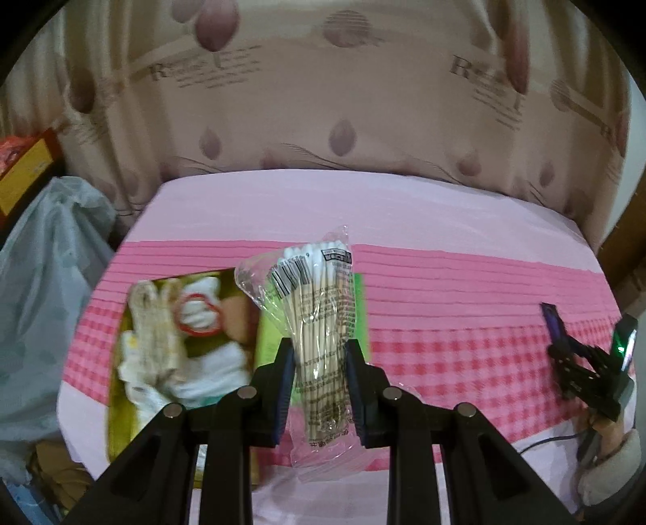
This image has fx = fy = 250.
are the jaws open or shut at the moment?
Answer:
The gripper is partly open, with the jaws apart around a pack.
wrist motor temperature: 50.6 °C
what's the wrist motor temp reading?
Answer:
50.6 °C
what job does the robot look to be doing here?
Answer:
moving a pack of cotton swabs
Of point [464, 233] and the pink checked counter near [444, 343], which has the smaller depth?
Answer:
the pink checked counter near [444, 343]
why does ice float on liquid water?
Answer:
Ice is less dense than liquid water because water expands when it freezes.
Give me the range from the camera to point [388, 279].
Answer:
32.3 cm
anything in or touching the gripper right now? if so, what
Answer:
It has a clear plastic pack of cotton swabs between its jaws.
